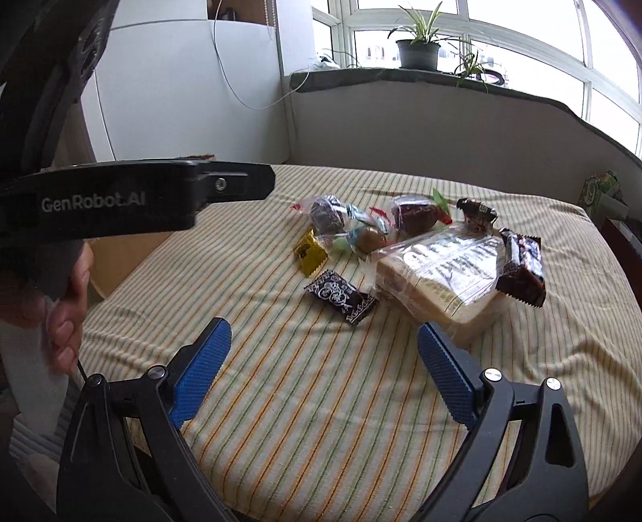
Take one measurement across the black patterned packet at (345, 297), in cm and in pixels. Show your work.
Real size ≈ 4.9 cm
Endpoints: (317, 276), (367, 314)
Size in the image = √((367 − 317)² + (314 − 276)²) = 63 px
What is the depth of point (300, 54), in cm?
72.8
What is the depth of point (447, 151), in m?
0.638
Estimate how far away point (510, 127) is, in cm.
49.8
